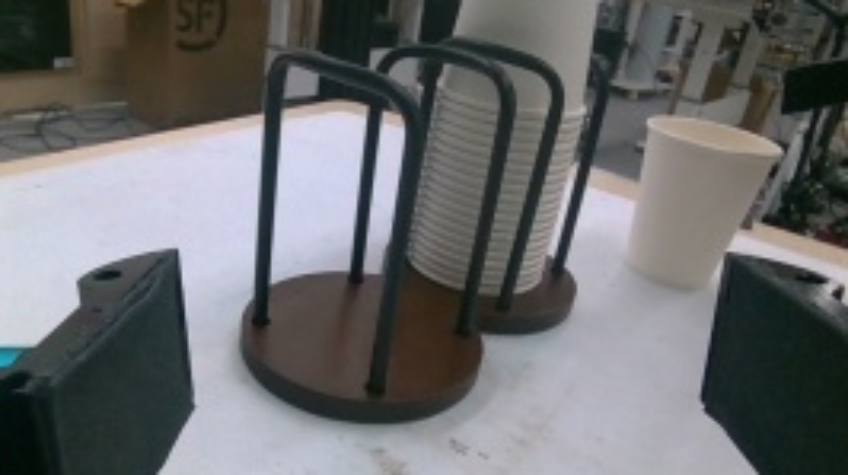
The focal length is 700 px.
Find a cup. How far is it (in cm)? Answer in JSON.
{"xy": [706, 160], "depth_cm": 38.8}
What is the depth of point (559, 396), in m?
0.306
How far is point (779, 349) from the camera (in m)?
0.090
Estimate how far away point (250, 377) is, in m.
0.287
